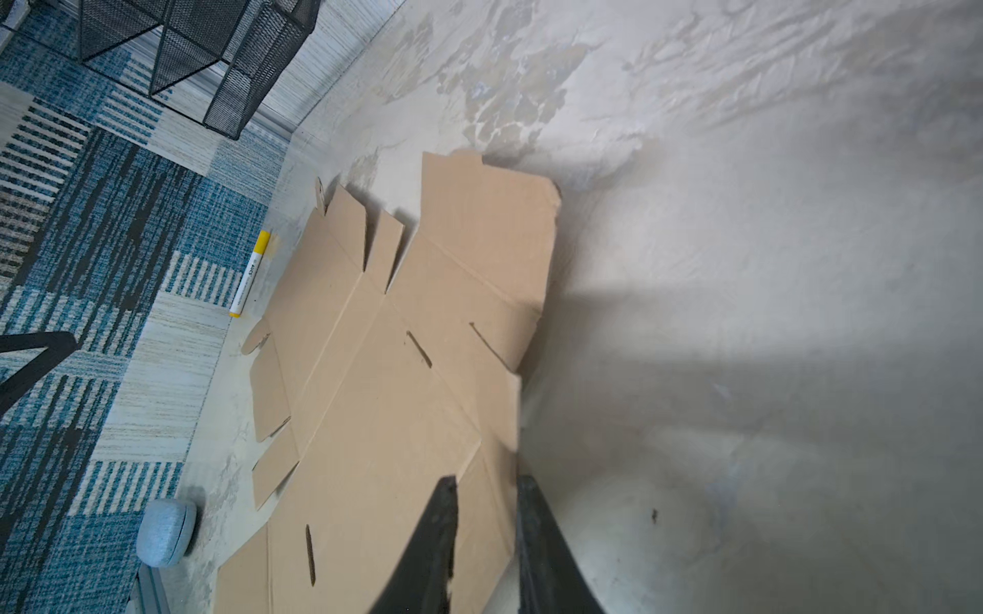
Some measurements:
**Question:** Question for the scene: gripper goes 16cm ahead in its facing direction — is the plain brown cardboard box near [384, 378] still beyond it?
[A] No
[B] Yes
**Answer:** [A] No

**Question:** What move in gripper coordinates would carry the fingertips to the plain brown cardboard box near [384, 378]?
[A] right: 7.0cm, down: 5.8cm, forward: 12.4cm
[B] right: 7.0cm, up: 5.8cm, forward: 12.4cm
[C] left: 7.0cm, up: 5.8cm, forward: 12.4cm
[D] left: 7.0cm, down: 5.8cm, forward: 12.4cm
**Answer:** [D] left: 7.0cm, down: 5.8cm, forward: 12.4cm

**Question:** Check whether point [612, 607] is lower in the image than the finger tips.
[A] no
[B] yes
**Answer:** [B] yes

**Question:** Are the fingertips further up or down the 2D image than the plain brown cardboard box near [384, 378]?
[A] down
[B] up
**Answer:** [A] down

